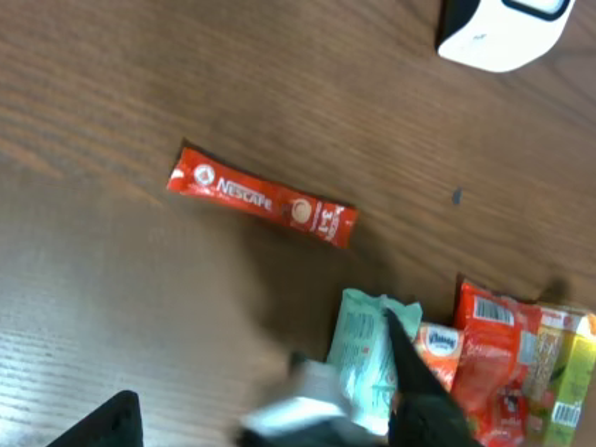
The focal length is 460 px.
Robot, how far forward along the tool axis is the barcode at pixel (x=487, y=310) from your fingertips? 29.4 cm.
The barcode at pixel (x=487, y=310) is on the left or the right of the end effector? Right.
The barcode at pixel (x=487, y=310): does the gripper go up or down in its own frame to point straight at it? Down.
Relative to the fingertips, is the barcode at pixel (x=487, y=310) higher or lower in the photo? Higher.
